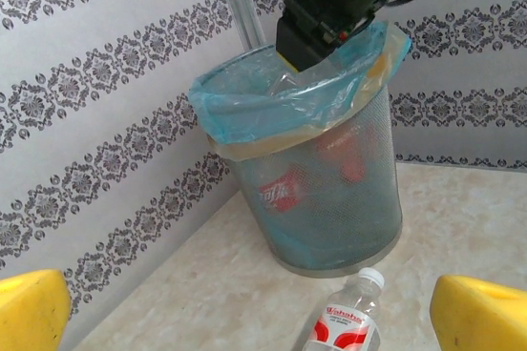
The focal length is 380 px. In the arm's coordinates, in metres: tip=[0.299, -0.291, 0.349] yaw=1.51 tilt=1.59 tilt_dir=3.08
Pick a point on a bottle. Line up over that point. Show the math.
Bottle: pixel (343, 334)
Spot straight below the gripper: below the picture
Error right in the picture ~ 0.012 m
Error up in the picture ~ 0.194 m
Picture right, in the arm's axes = (cos(yaw), sin(yaw)) = (cos(1.51), sin(1.51)) = (0.061, 0.998)
Picture up, in the arm's axes = (-sin(yaw), cos(yaw)) = (-0.998, 0.061)
Move = error right * picture right + error up * picture up = 0.012 * (0.061, 0.998) + 0.194 * (-0.998, 0.061) = (-0.193, 0.024) m
New position = tip + move = (0.299, -0.291) + (-0.193, 0.024) = (0.106, -0.267) m
Length of the move = sqrt((-0.193)**2 + 0.024**2) = 0.194 m
Lined up already (within 0.02 m)? 0.194 >= 0.02, so no
